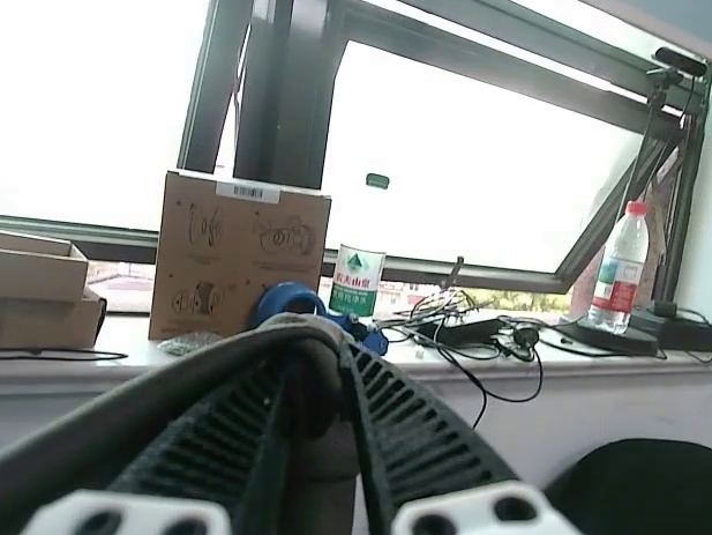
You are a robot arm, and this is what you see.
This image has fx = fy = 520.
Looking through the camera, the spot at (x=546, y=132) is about 1003 millimeters away.
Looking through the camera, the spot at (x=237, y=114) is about 693 millimeters away.
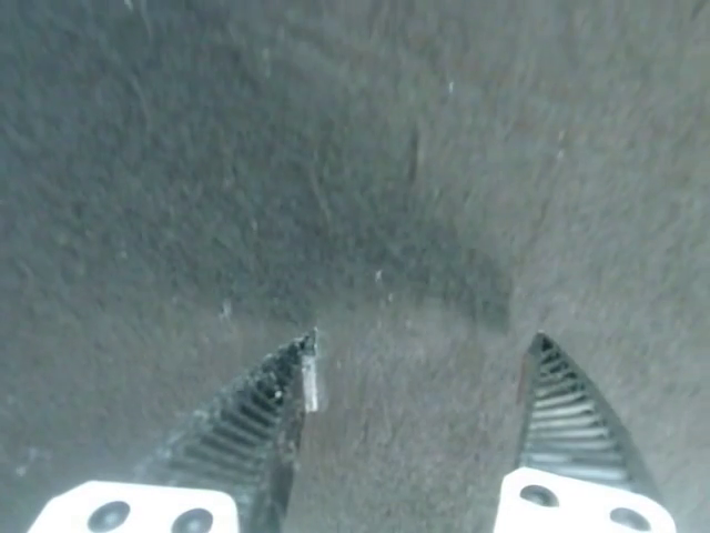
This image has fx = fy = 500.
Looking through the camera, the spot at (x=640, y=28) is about 119 millimeters away.
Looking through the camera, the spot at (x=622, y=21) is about 118 millimeters away.
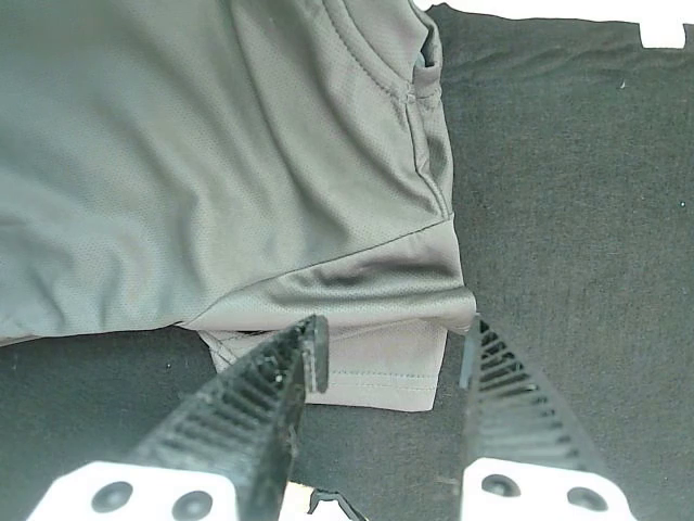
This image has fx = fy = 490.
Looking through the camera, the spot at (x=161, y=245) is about 208 millimeters away.
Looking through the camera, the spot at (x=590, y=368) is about 251 millimeters away.
